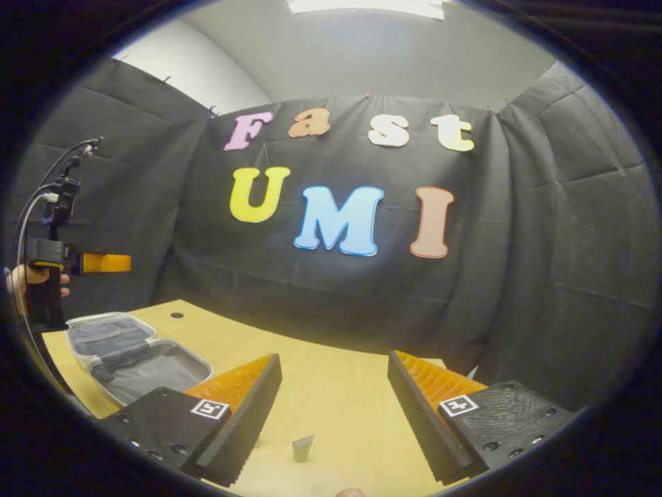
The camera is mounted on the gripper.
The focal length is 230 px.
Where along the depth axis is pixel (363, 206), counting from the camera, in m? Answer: approximately 0.835 m
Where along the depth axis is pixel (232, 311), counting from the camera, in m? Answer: approximately 0.940 m
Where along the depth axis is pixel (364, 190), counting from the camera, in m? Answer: approximately 0.841 m
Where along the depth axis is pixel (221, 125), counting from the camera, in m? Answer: approximately 1.102 m
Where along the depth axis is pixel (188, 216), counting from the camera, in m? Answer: approximately 1.054 m
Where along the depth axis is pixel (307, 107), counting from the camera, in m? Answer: approximately 0.958 m
